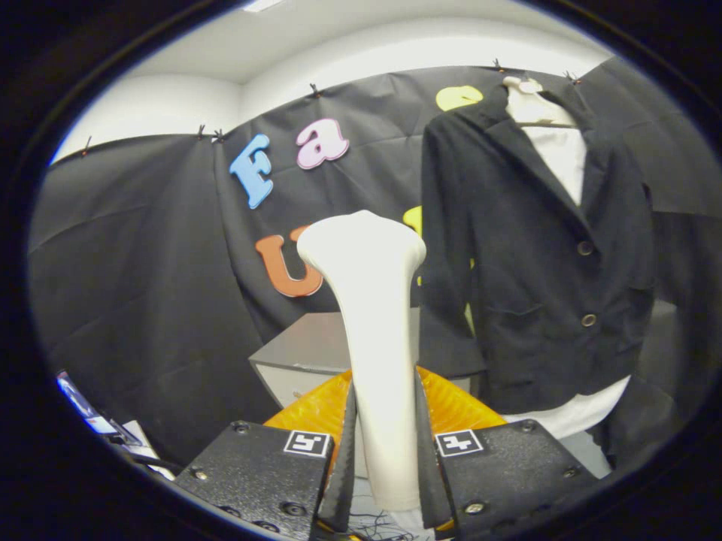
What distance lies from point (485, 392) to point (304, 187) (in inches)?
36.40

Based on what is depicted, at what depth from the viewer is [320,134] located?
81.0cm

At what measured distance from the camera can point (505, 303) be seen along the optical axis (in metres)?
0.31

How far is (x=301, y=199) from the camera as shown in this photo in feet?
2.92

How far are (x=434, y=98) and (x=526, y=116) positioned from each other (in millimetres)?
593

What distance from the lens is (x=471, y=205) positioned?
0.32 metres

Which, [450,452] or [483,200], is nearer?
[450,452]

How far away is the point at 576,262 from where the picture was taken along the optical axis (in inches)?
9.84

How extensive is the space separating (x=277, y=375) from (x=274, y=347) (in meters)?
0.09

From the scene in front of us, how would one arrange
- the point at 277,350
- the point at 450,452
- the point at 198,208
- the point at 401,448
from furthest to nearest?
the point at 198,208 > the point at 277,350 > the point at 401,448 > the point at 450,452

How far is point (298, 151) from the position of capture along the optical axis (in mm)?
858

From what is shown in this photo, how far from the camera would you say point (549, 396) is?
27.4 cm

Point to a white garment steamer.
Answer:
(374,330)

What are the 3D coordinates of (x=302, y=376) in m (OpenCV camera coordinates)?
(-0.136, 0.267, 0.494)

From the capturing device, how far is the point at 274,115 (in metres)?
0.85

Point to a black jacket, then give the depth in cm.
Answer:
(540,263), 27.6 cm

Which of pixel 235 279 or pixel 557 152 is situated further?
pixel 235 279

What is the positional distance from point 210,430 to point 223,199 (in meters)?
1.14

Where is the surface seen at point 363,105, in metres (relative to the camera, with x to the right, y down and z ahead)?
(-0.014, -0.732, 0.748)

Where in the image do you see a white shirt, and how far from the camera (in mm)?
(562, 161), 243 mm
